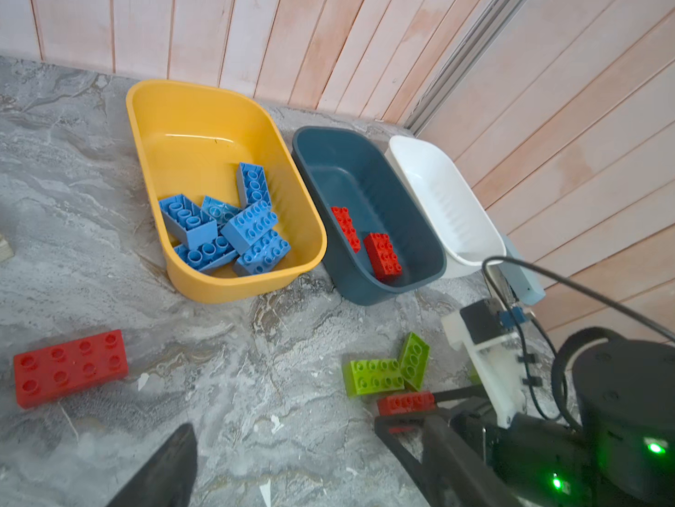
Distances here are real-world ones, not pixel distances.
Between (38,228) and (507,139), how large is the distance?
759 millimetres

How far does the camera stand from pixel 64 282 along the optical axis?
9.54 inches

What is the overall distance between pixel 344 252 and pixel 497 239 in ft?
1.047

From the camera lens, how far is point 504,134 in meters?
0.669

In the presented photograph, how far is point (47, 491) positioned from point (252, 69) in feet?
1.781

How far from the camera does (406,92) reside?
72.2cm

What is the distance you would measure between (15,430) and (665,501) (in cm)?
38.1

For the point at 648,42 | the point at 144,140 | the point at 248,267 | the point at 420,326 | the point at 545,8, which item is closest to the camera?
the point at 248,267

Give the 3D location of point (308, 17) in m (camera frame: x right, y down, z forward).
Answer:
(-0.049, -0.345, 0.492)

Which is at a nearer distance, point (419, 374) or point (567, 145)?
point (419, 374)

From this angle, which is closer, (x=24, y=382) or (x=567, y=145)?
(x=24, y=382)

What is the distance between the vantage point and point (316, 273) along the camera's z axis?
388 mm

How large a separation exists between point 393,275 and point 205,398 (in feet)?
0.900

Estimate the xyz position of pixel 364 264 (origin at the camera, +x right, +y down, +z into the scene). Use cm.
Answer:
(3.5, 1.6, 43.7)

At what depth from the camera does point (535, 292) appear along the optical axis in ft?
1.673

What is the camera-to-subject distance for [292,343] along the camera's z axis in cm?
32.3

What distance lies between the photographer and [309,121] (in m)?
0.561

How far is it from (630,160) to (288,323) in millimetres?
593

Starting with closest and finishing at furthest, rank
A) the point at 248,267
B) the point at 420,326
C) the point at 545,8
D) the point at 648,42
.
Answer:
the point at 248,267
the point at 420,326
the point at 648,42
the point at 545,8

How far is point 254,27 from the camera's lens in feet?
1.521

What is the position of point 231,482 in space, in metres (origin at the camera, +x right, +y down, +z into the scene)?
(-0.084, 0.169, 0.235)

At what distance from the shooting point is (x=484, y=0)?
2.059ft
